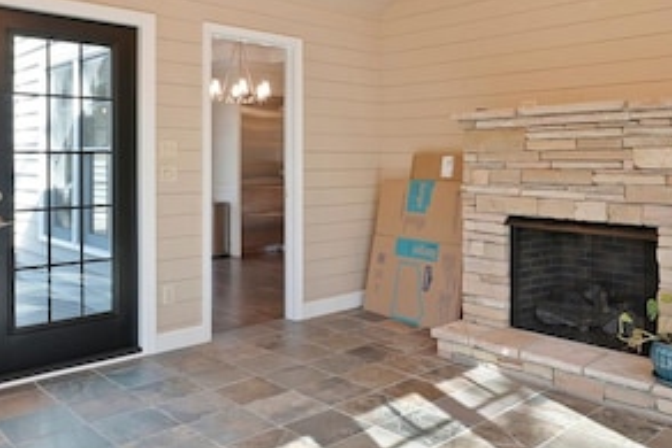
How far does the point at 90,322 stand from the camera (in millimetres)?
4288

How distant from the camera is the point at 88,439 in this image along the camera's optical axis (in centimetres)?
320

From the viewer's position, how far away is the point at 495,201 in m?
4.31

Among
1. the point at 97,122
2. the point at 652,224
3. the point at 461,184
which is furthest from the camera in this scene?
the point at 461,184

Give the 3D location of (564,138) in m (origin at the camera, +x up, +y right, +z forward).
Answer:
(0.52, 1.39, 3.88)

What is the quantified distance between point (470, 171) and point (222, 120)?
5.31 metres

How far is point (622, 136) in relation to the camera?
3.59 meters

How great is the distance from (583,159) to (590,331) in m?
1.10

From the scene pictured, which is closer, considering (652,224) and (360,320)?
(652,224)

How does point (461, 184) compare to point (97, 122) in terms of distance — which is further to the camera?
point (461, 184)

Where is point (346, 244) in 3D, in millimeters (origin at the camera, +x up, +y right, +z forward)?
(-151, 100, 5590)

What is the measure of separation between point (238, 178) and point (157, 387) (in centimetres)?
501

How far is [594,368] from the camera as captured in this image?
3.54 meters

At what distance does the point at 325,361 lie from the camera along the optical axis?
425 cm

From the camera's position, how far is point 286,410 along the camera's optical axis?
348 cm

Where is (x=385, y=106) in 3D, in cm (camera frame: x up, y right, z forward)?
(104, 44, 566)

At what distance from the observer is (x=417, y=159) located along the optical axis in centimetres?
539

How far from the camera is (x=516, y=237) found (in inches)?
170

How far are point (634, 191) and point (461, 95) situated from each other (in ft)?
5.85

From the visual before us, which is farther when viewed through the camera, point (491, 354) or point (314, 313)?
point (314, 313)

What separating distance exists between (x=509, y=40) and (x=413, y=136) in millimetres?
1196

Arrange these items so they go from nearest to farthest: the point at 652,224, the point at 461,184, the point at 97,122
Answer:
the point at 652,224 → the point at 97,122 → the point at 461,184

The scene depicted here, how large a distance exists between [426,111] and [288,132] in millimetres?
1145
